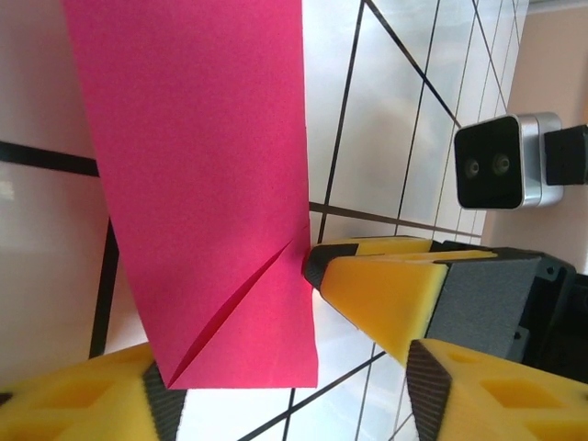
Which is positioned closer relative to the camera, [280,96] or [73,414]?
[73,414]

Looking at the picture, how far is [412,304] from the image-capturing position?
4.43 inches

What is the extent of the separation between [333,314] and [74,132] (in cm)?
15.4

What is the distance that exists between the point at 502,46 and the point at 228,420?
51.1cm

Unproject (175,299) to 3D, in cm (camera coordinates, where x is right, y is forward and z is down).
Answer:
(-2.5, 7.9, 1.7)

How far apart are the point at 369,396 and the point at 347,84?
0.219 meters

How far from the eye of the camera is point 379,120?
0.662ft

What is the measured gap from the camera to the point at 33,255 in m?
0.076

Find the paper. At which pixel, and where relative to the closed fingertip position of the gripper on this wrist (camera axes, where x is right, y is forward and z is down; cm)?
(212, 184), offset (-2.0, -0.7, -4.3)

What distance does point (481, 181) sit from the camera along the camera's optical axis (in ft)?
0.566

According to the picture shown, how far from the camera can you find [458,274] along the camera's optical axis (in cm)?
11.4

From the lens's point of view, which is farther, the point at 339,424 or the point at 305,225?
the point at 339,424

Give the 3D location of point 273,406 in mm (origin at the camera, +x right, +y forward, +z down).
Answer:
(-9, 163, 83)

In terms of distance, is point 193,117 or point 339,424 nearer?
point 193,117

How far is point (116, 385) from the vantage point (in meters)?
0.068

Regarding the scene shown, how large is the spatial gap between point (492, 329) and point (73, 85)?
5.36 inches

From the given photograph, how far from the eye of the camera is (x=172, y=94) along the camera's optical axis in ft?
0.232

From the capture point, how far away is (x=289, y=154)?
125 millimetres
